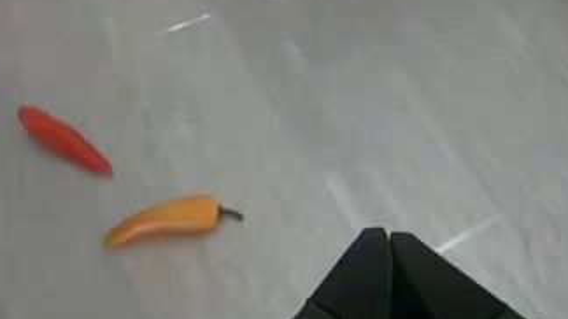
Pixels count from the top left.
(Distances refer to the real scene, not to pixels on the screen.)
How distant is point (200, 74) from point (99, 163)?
7.5 cm
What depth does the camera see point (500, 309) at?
7.1 cm
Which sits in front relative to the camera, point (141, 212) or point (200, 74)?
point (141, 212)
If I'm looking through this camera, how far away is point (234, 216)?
28.8 cm
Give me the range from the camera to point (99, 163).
29.8 cm
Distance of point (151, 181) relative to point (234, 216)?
4.7 cm
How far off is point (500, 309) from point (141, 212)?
22.7 cm
